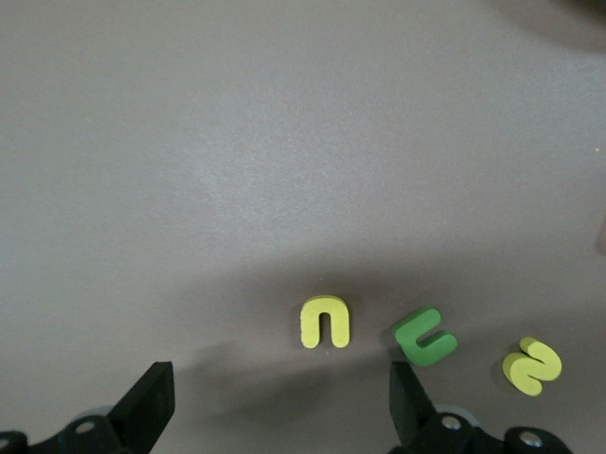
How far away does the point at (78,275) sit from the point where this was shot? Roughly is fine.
around 185mm
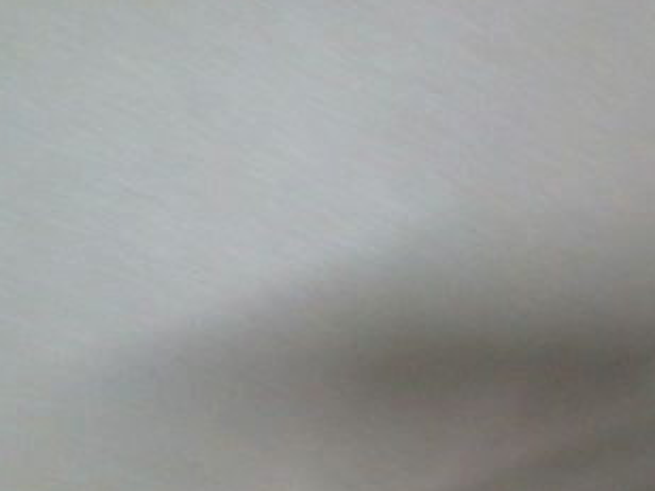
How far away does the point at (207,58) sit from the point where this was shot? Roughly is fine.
around 166mm
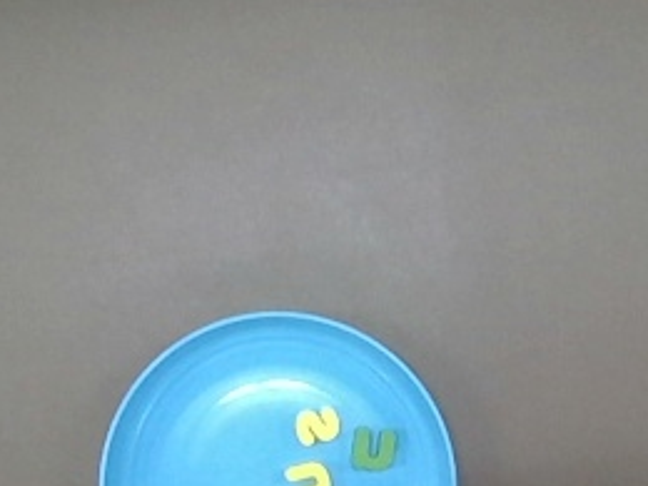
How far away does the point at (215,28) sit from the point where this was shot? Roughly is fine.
around 572mm
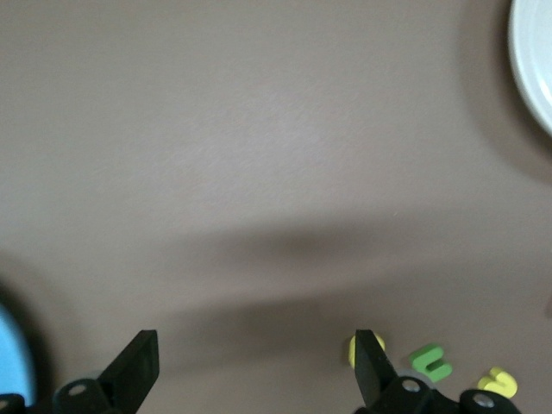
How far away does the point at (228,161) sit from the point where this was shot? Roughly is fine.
around 240mm
